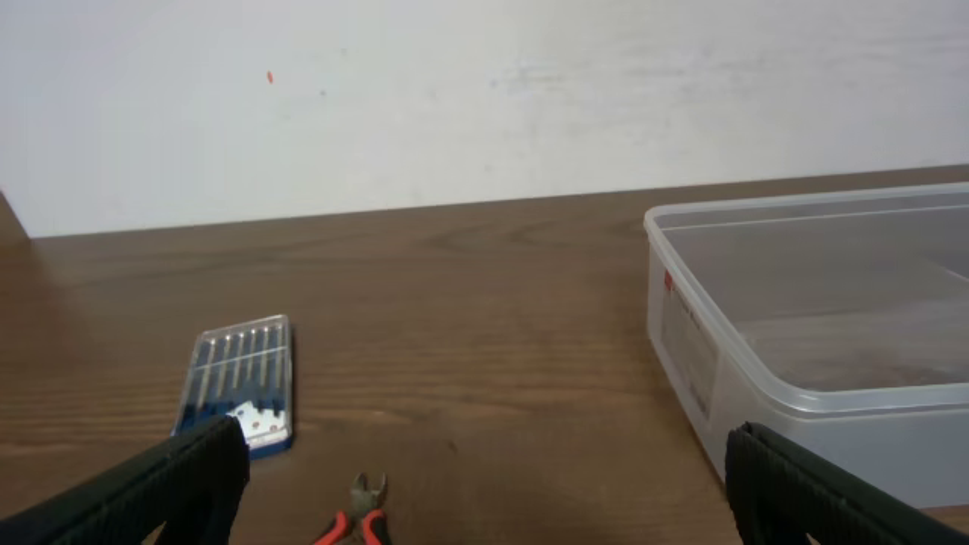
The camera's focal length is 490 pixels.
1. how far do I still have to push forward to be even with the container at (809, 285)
About 25.5 centimeters.
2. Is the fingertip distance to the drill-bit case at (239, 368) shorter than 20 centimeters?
No.
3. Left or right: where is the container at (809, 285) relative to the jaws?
Right.
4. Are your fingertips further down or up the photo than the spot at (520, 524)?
Up.
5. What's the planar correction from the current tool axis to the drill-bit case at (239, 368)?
18.4 centimeters to the left, 15.1 centimeters down.
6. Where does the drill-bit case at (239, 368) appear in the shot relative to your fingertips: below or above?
Above.
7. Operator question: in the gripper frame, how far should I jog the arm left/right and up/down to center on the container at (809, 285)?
24.1 centimeters to the right, 9.7 centimeters down.
